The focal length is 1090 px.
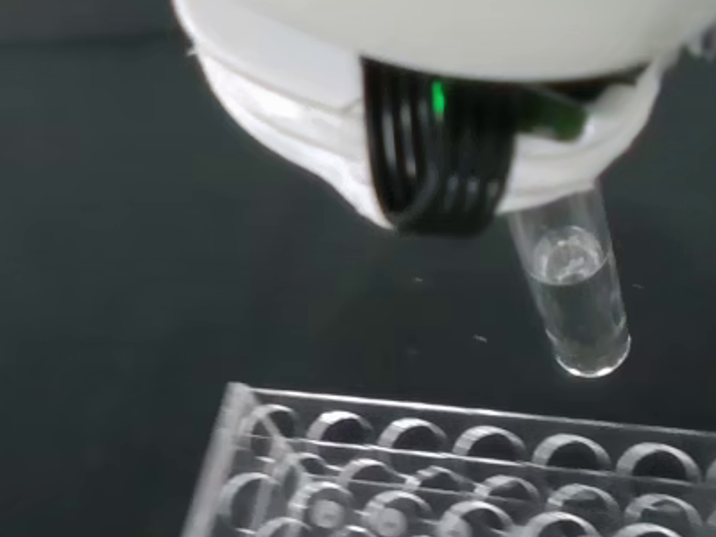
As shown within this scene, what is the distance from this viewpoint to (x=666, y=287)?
0.429 metres

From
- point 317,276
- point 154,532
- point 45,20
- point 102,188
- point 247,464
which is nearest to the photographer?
point 247,464

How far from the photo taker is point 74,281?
1.665 feet

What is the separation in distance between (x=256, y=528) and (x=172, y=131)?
244 mm

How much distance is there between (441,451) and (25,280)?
0.227 metres

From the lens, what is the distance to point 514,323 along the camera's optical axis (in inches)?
17.18

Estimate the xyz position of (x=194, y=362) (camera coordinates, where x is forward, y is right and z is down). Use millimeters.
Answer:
(464, -70, 40)

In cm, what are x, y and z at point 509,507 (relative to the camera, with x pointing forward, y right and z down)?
(38.9, 5.4, 8.6)

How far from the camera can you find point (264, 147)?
0.527m

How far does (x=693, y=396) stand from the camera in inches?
15.76

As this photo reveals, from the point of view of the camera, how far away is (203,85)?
56.3 centimetres

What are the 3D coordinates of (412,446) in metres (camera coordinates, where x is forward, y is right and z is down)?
(0.412, 0.021, 0.068)

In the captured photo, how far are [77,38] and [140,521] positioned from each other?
0.302 metres

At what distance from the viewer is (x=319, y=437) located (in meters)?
0.421

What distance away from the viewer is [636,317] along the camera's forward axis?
1.393ft

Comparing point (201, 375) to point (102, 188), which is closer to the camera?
point (201, 375)

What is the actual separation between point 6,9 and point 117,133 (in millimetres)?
144

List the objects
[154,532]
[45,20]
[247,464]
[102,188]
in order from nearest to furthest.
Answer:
[247,464] < [154,532] < [102,188] < [45,20]

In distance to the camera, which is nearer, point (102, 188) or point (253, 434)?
point (253, 434)

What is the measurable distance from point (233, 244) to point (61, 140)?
0.131 meters

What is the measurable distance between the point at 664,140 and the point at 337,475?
199 millimetres

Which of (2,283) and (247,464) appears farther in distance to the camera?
(2,283)

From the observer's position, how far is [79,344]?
48.5 cm
